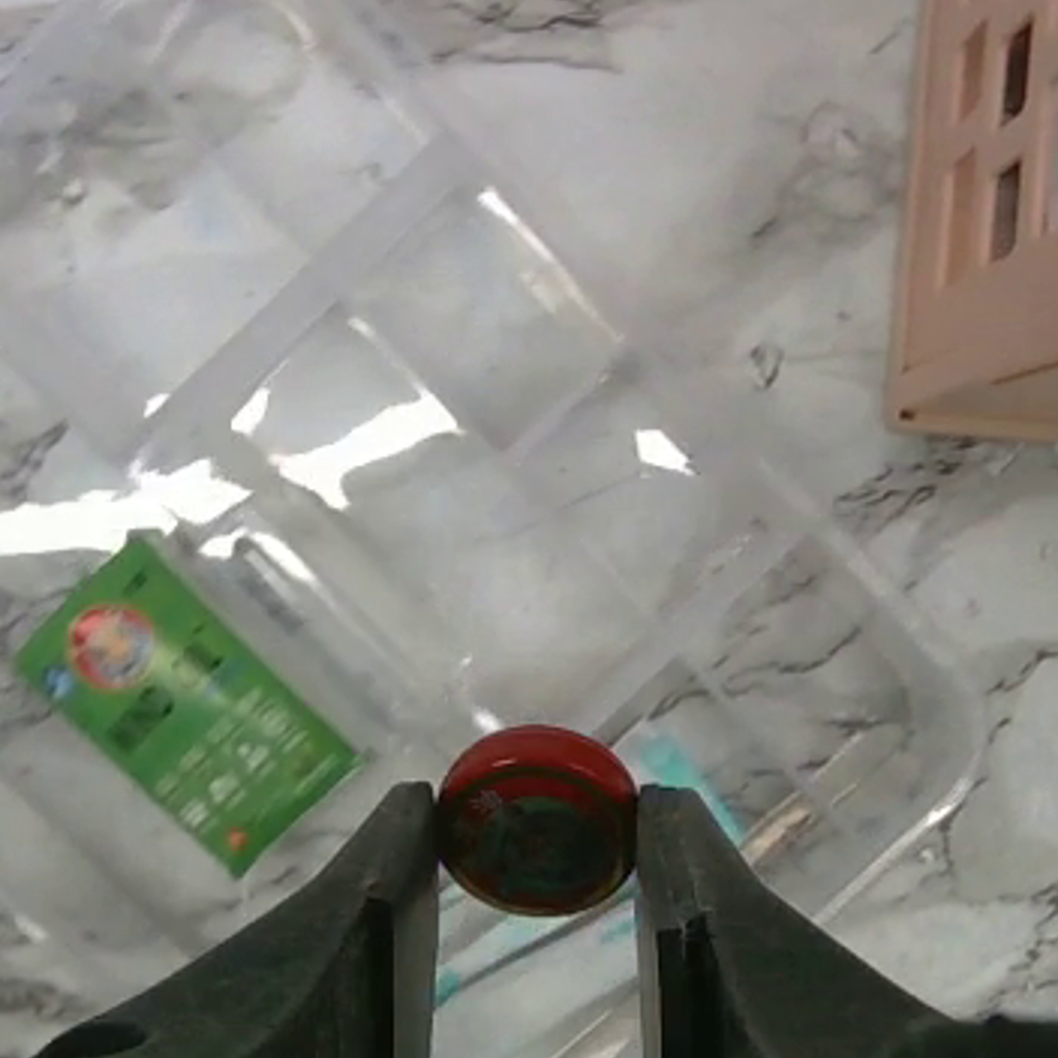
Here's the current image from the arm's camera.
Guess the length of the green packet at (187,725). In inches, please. 2.2
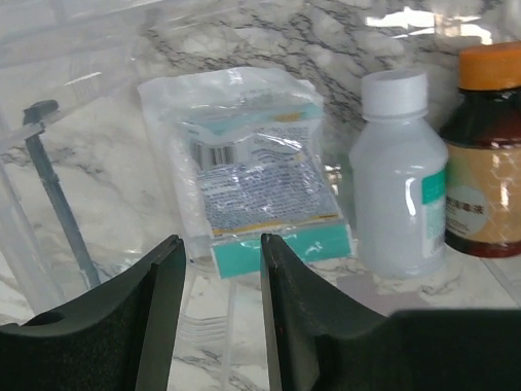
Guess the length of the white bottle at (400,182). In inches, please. 4.0
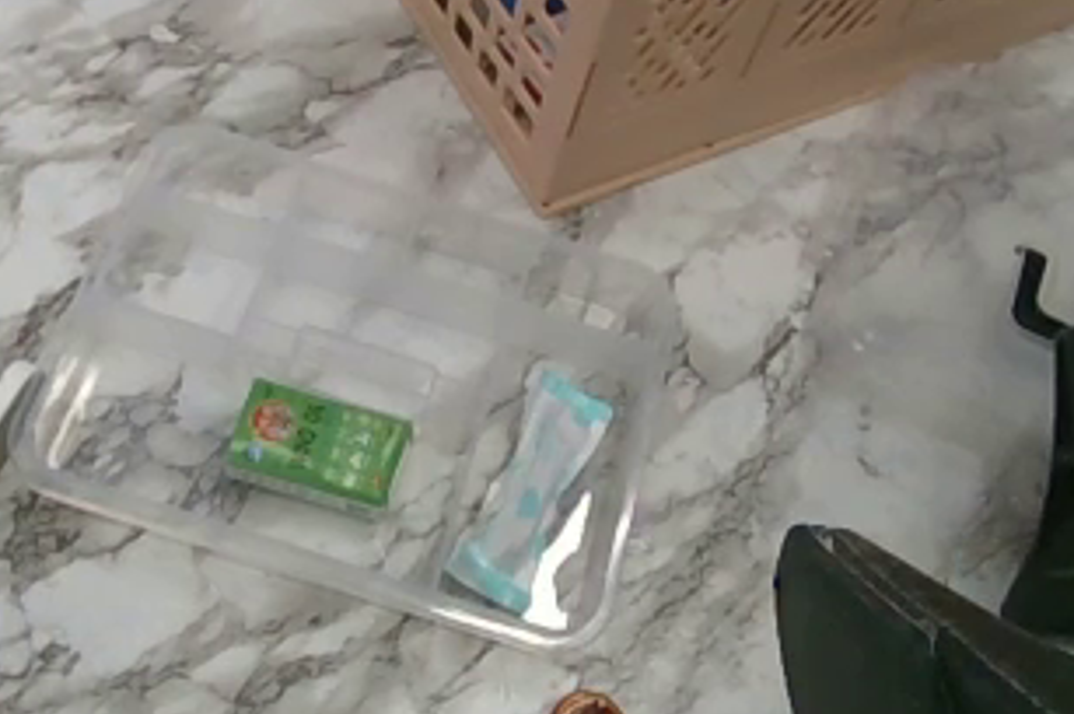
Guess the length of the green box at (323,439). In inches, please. 2.2
